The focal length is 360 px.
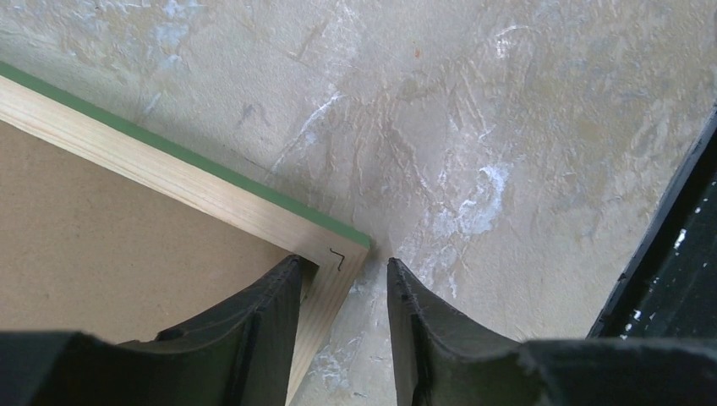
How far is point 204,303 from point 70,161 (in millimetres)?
76

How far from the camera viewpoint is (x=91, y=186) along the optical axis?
0.141m

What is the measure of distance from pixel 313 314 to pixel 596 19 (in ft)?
0.561

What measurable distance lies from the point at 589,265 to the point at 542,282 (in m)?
0.025

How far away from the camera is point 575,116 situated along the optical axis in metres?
0.159

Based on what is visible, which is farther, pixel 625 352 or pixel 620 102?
pixel 620 102

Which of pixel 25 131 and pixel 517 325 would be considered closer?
pixel 25 131

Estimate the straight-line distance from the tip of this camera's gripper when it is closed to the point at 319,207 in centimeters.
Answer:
2.8

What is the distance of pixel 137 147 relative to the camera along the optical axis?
0.424 feet

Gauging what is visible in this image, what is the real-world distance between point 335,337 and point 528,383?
14.3 centimetres

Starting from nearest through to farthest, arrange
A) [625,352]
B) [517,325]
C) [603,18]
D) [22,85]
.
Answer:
[625,352]
[22,85]
[603,18]
[517,325]

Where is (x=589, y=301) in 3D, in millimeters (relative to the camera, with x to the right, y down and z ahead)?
(112, 47, 178)

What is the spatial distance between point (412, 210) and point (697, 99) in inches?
5.40

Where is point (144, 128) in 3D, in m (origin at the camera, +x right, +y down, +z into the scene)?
(-0.090, -0.031, 0.146)

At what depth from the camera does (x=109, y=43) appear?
0.141 m

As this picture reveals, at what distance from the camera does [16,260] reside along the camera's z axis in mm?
144

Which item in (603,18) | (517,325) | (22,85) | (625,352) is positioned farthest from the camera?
(517,325)

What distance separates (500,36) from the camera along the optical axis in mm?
150

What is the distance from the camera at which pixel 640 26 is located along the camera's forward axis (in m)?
0.153

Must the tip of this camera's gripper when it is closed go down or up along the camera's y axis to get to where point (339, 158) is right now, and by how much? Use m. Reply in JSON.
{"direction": "up", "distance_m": 0.045}

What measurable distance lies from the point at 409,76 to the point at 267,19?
0.201ft

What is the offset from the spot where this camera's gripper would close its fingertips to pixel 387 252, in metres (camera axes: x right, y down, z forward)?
(0.019, -0.003, 0.017)

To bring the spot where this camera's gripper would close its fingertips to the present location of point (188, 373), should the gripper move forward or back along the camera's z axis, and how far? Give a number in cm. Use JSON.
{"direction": "back", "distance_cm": 9.4}

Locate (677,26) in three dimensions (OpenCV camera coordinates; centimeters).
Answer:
(13.5, -7.7, 15.4)

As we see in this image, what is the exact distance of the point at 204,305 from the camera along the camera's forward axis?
153mm

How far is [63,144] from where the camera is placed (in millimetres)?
127
